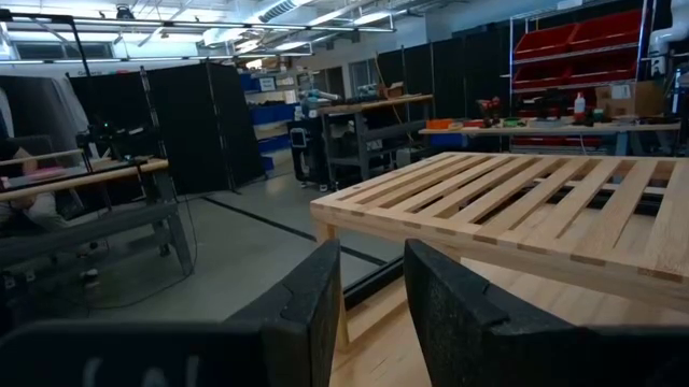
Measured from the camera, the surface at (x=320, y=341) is 0.070 m away.
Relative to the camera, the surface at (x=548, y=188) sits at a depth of 0.273 m.
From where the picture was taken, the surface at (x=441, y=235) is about 0.240 m away.
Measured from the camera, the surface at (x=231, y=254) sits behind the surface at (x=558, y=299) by 2.149 m.
